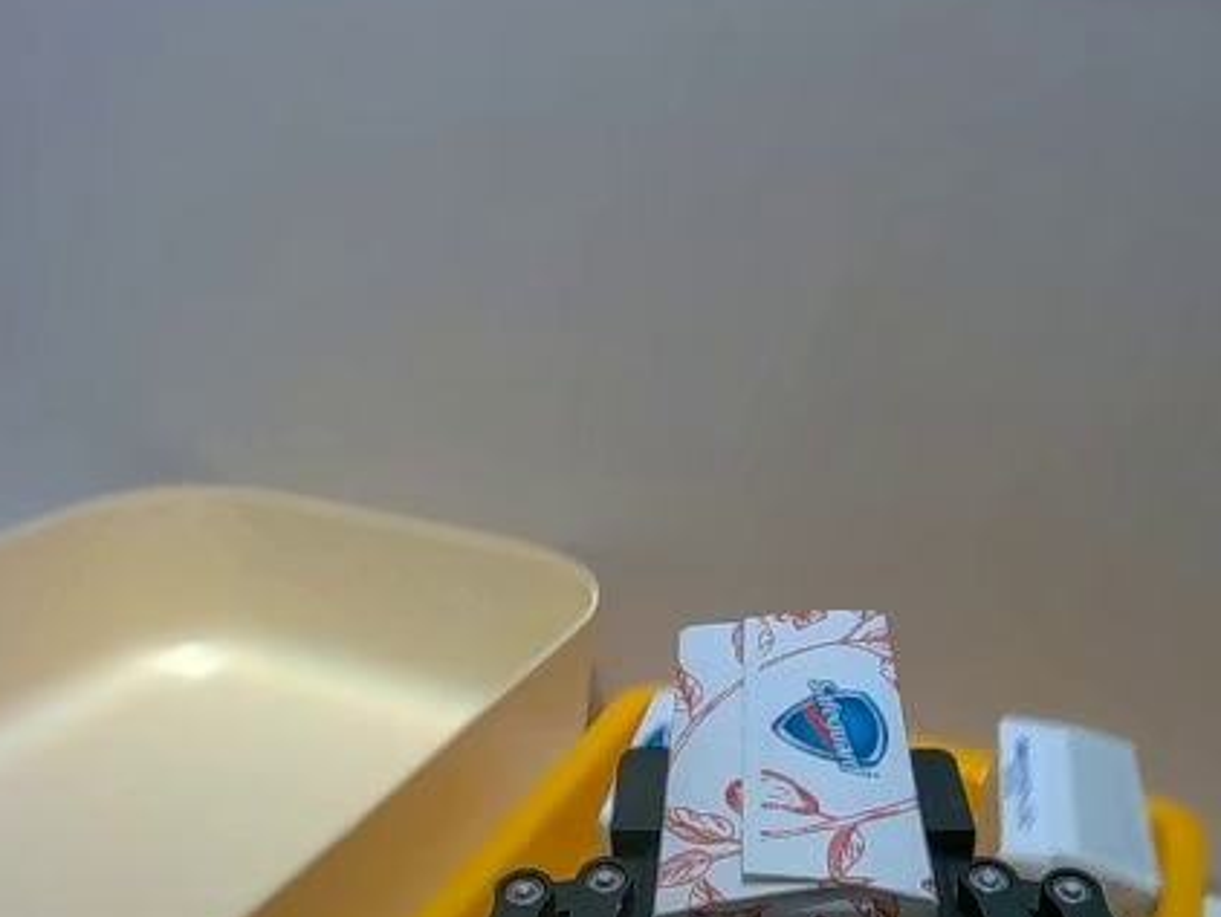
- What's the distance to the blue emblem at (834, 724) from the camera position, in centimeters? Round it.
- Around 16 centimeters
